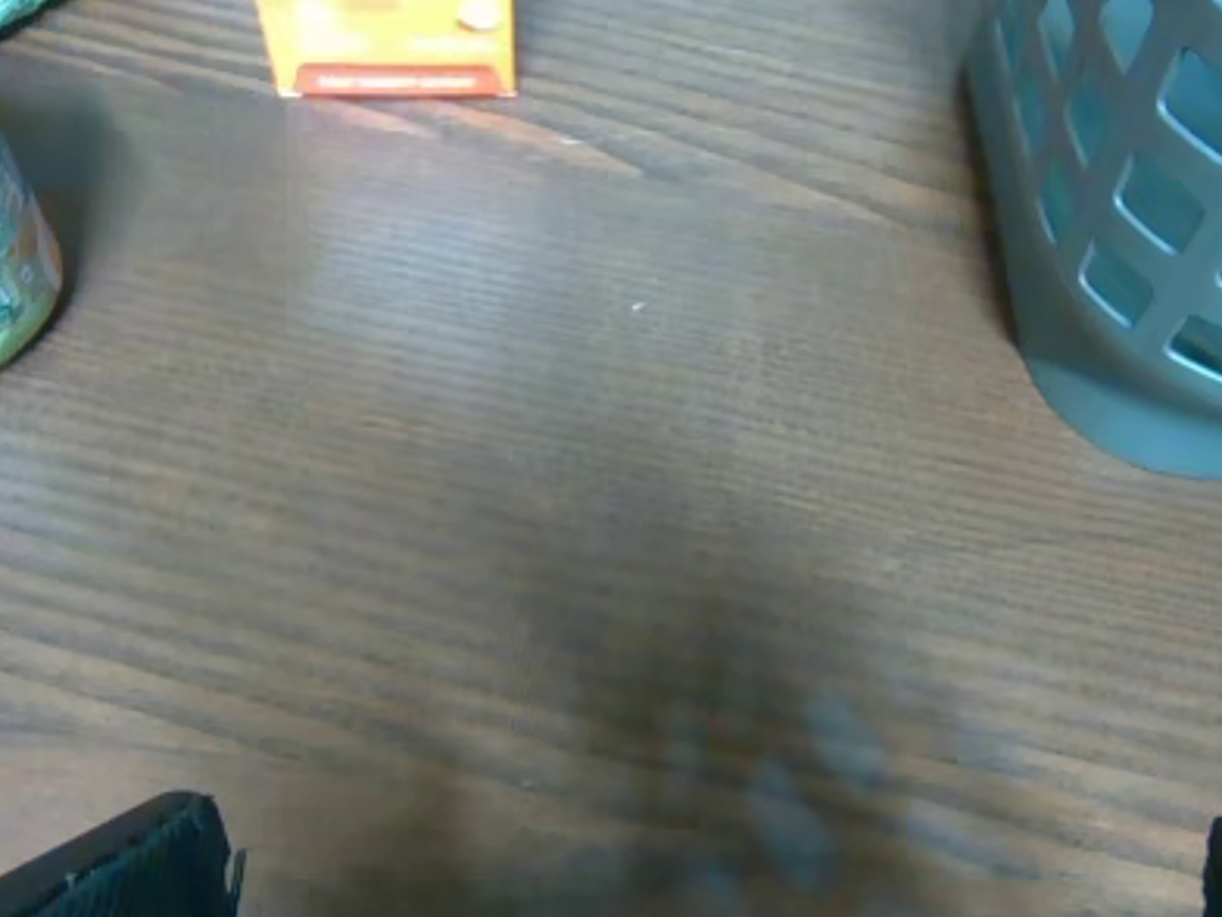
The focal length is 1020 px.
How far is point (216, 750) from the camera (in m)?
0.188
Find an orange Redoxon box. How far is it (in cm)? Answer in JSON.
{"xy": [384, 4], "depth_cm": 27.0}
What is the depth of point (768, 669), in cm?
21.3
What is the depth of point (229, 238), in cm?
25.6
